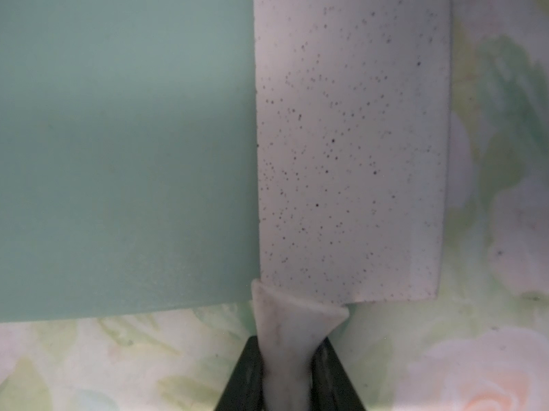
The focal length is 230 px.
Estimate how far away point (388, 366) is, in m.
0.098
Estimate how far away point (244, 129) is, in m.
0.087
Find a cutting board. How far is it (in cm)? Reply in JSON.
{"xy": [92, 142], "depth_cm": 8.7}
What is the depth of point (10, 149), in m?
0.087
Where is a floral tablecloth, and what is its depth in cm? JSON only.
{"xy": [526, 220], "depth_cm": 9.1}
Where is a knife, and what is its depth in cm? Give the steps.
Position in the image: (351, 149)
Endpoints: (257, 152), (447, 152)
Span in pixels = 447 - 257 = 190 px
Real span ≈ 7.3 cm
Depth = focal length * real span / span in pixels = 230 * 7.3 / 190 = 8.8 cm
